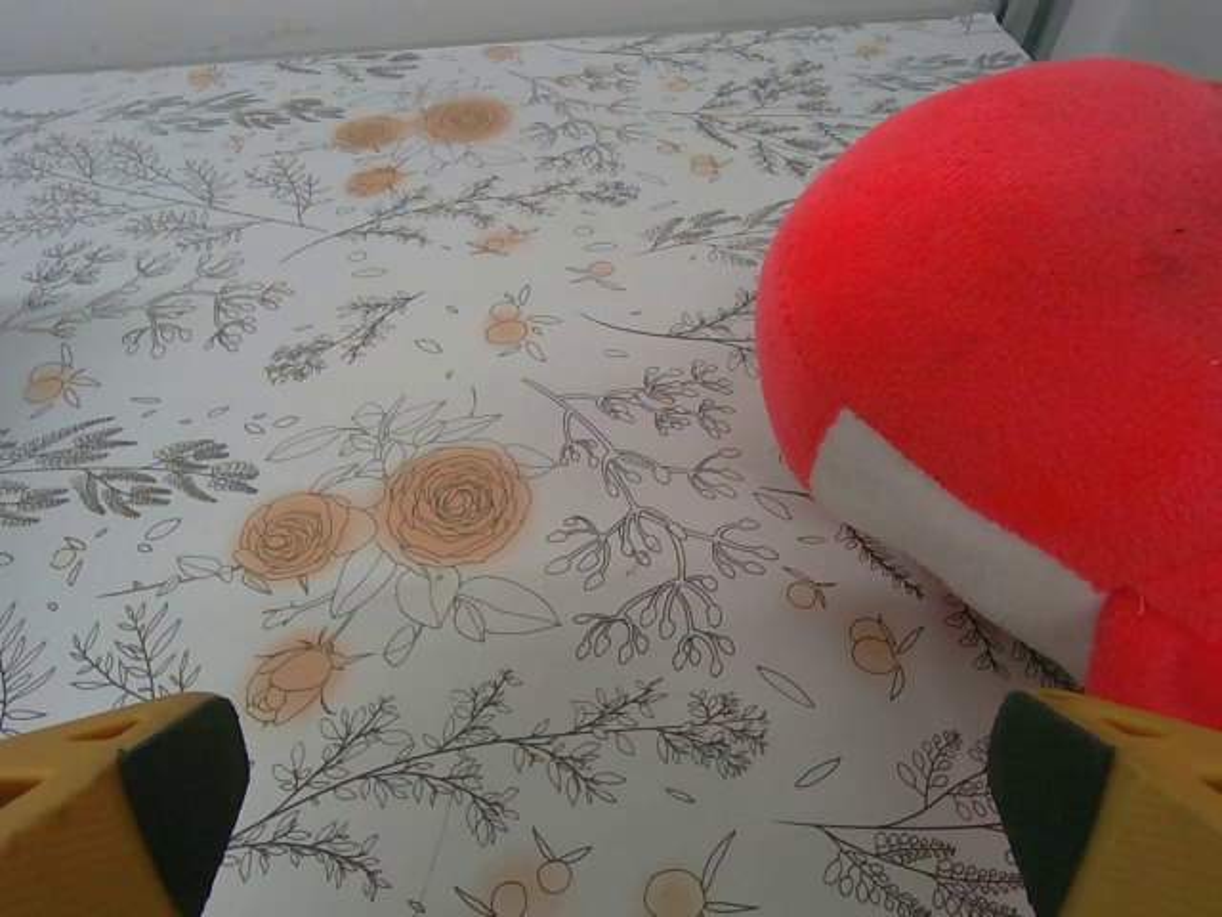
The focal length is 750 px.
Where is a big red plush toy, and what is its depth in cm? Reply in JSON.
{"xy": [1014, 325], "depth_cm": 11.6}
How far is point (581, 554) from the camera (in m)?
0.185
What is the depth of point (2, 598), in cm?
18.1
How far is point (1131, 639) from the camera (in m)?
0.119
